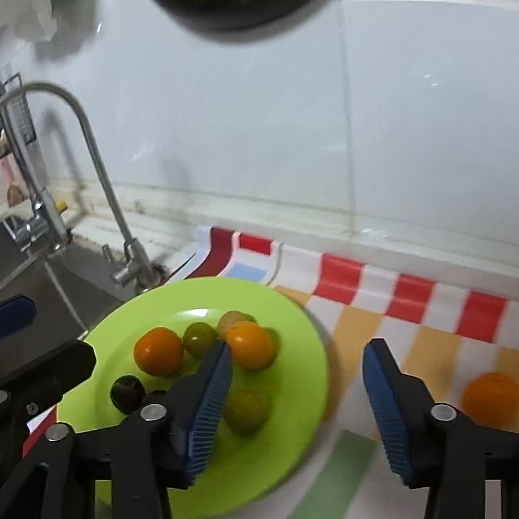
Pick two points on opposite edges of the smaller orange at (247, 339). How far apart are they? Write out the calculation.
Real span: about 3.7 cm
Edges: (240, 321), (260, 368)
Span in pixels = sqrt((260 - 240)^2 + (368 - 321)^2) = 51 px
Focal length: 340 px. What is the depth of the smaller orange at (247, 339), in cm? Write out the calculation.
Depth = focal length * real span / span in pixels = 340 * 3.7 / 51 = 24.7 cm
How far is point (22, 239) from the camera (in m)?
0.422
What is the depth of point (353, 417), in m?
0.212
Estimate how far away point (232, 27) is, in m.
0.232
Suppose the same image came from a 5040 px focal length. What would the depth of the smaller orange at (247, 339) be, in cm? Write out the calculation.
Depth = focal length * real span / span in pixels = 5040 * 3.7 / 51 = 365.6 cm
